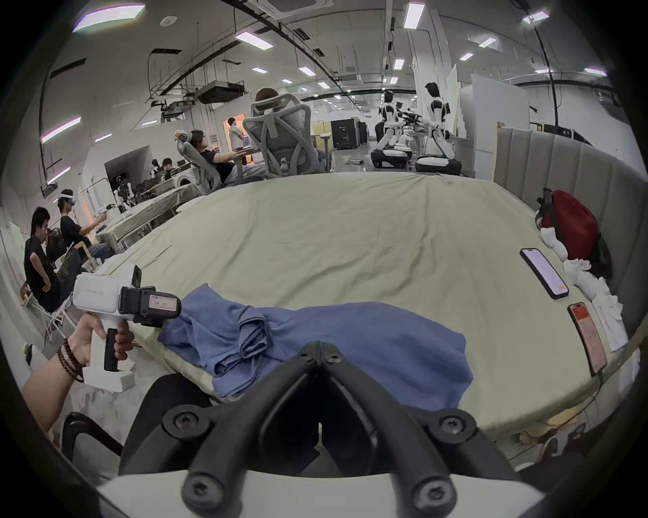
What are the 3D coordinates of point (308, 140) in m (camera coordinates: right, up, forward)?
(-0.112, 0.874, 1.241)

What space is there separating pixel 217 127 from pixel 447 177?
8271mm

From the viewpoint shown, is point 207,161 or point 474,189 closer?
point 474,189

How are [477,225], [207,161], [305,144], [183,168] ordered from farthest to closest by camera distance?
[183,168] > [207,161] > [305,144] > [477,225]

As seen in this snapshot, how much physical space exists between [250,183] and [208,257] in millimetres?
927

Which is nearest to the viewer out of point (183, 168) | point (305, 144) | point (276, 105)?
point (276, 105)

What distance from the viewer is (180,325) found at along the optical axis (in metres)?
0.232

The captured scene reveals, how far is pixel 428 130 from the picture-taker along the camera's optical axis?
2.220m

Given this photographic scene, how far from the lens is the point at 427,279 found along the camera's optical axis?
29.8cm

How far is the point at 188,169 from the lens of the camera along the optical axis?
2.131 m

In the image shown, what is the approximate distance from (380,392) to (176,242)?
0.795 metres

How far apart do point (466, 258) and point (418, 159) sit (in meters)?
2.813

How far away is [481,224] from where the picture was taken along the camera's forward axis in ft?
1.383

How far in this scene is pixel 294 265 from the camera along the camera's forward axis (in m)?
0.375

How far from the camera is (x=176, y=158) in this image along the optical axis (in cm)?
480.0

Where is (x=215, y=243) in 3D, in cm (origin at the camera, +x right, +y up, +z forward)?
(-32.4, 4.8, 51.3)

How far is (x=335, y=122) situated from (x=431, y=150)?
4.582 m

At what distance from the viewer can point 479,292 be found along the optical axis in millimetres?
251

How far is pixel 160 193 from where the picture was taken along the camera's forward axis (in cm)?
232.3

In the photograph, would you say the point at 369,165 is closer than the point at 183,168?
No

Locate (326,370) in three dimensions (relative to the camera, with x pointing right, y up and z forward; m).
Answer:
(0.001, -0.051, 0.079)

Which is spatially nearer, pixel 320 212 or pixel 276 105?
pixel 320 212

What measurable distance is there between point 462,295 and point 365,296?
0.163 m
